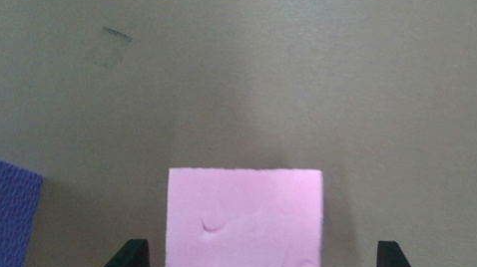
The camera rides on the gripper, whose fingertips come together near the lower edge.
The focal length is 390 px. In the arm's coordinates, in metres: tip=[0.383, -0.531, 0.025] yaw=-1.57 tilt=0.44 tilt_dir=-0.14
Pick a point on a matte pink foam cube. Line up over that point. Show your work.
Matte pink foam cube: at (241, 256)
Spot straight below the gripper: (263, 262)
Gap right in the picture ≈ -0.007 m
Gap up in the picture ≈ 0.003 m
Picture right, in the arm's axes = (cos(yaw), sin(yaw)) = (cos(-1.57), sin(-1.57)) = (0.001, -1.000)
Picture up, in the arm's axes = (-sin(yaw), cos(yaw)) = (1.000, 0.001)
Move = gap right × picture right + gap up × picture up = -0.007 × (0.001, -1.000) + 0.003 × (1.000, 0.001) = (0.003, 0.007) m
Goal = tip + move = (0.383, -0.531) + (0.003, 0.007) = (0.386, -0.524) m
Length of the move = √(0.003² + 0.007²) = 0.008 m
Lined up before the move (within 0.02 m)? 0.008 < 0.02, so yes
